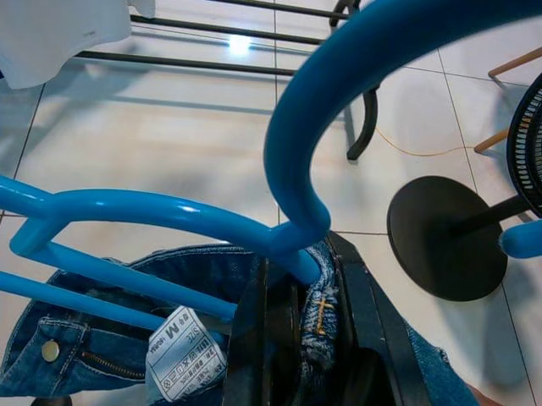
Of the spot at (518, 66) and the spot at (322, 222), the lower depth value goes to the spot at (322, 222).
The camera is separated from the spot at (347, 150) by 0.855 meters.
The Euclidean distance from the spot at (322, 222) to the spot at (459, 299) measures 0.848 meters.
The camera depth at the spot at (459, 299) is 0.768 meters.
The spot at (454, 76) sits 1.042 meters from the camera.
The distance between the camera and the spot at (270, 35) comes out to 0.928 meters.
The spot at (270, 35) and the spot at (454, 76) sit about 0.579 meters from each other.
